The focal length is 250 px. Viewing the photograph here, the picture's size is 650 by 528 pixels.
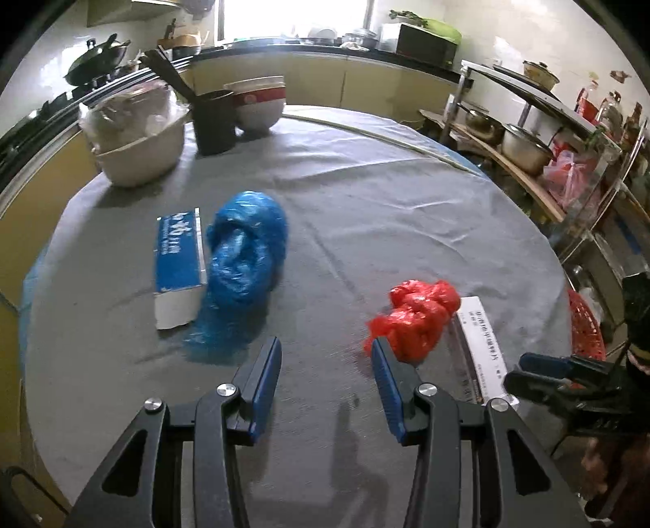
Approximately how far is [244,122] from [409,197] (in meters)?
0.314

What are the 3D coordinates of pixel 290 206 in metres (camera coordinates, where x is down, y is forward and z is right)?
(-0.067, 0.288, -0.040)

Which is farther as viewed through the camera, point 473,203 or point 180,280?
point 473,203

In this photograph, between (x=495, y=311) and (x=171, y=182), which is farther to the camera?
(x=171, y=182)

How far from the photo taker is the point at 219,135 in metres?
0.354

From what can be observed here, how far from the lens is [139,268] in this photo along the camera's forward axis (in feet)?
0.697

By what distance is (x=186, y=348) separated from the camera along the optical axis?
17.1 cm

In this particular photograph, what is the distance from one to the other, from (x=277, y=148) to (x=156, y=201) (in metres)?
0.212

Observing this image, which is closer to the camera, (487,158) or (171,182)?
(171,182)

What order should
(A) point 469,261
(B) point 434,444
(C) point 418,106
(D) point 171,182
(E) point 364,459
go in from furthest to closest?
(C) point 418,106 → (D) point 171,182 → (A) point 469,261 → (E) point 364,459 → (B) point 434,444

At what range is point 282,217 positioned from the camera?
0.676 feet

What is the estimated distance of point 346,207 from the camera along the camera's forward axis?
0.299 metres

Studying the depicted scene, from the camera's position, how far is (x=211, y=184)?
30.9cm

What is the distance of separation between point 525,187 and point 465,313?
654 mm

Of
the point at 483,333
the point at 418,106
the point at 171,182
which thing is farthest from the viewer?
the point at 418,106

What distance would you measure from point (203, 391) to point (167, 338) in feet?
0.187

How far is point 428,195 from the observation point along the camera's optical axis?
344mm

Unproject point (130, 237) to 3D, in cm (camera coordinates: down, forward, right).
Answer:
(-3.6, 23.8, -23.7)

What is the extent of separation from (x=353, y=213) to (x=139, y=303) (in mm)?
253

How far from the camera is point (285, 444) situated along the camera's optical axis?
13.7cm

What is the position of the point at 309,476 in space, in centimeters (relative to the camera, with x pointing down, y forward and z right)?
(14.2, 12.4, -1.0)

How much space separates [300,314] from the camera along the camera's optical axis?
0.666 ft

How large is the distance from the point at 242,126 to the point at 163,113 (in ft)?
0.528
